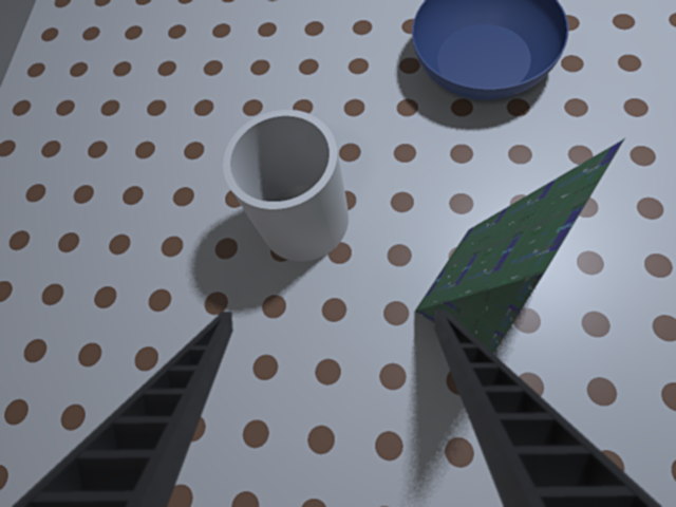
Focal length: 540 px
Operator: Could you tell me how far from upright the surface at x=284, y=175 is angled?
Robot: 2°
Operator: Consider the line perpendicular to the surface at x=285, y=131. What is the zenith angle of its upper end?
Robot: 89°
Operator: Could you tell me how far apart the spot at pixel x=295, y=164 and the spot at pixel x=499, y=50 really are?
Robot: 21.3 centimeters
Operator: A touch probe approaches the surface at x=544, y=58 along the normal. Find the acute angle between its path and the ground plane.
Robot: 42°
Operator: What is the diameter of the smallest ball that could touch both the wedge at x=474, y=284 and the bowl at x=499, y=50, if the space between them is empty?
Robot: 10.6 centimeters
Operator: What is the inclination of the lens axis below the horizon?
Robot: 66°
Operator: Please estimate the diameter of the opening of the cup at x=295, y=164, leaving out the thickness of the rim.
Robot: 6.6 centimeters
